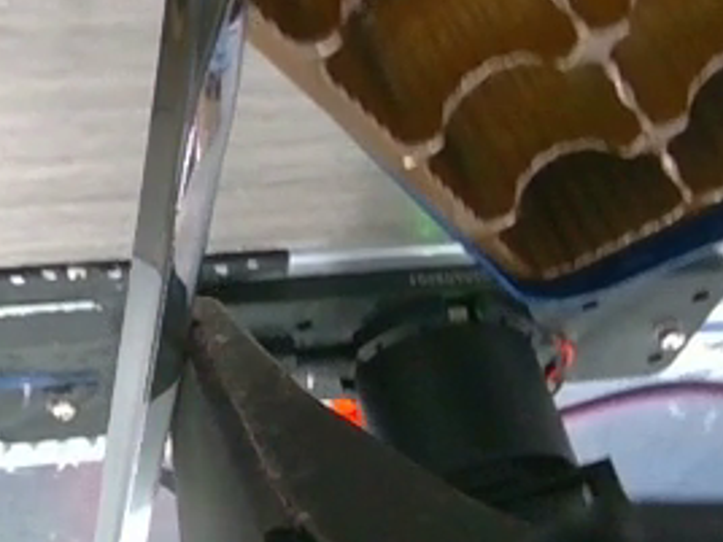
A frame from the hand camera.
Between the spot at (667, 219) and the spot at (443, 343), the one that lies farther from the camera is the spot at (443, 343).
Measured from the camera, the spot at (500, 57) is twenty-six centimetres away.
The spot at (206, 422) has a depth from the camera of eleven centimetres.
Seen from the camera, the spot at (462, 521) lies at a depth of eight centimetres.
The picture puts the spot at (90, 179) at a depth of thirty-three centimetres.
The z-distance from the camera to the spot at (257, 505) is nine centimetres.
